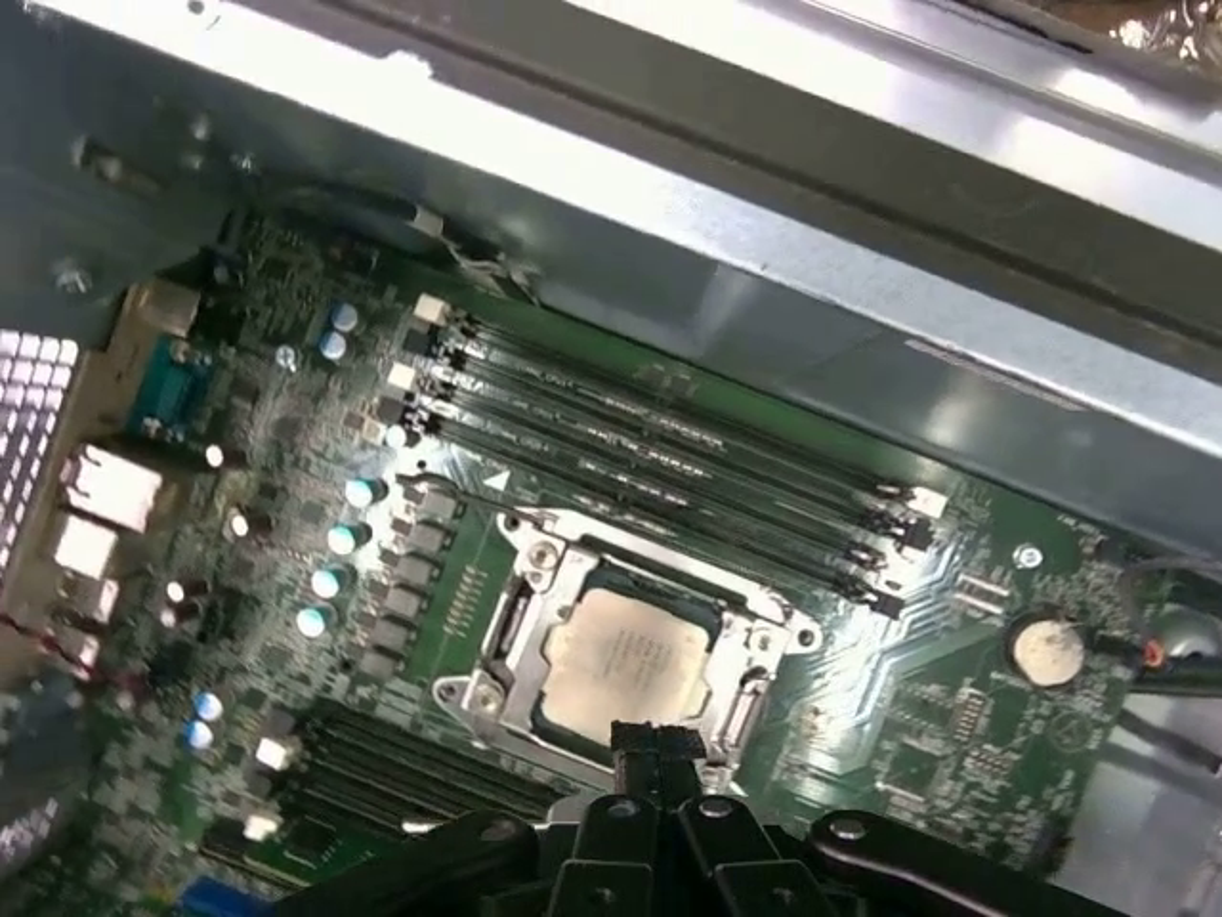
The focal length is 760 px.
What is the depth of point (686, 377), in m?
0.23
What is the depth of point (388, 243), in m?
0.22
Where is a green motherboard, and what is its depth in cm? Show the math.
Pixel: (482, 526)
Edges: (147, 563), (1087, 778)
Span in pixels = sqrt((1087 - 147)^2 + (778 - 563)^2) = 964 px
Physical span: about 29.5 cm
Distance = focal length * physical span / span in pixels = 760 * 29.5 / 964 = 23.3 cm
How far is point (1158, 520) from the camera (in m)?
0.19
